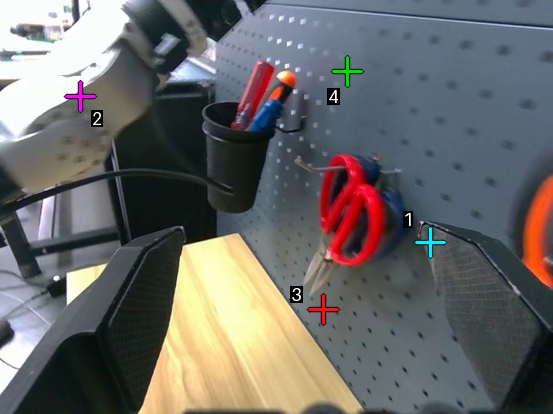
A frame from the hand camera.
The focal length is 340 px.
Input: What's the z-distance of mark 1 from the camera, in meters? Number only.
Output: 0.102
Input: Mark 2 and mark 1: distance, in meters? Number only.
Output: 0.215
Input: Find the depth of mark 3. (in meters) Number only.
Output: 0.420
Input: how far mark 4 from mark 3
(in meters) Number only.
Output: 0.274
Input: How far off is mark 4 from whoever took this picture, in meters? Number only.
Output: 0.304
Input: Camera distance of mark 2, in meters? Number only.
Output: 0.211
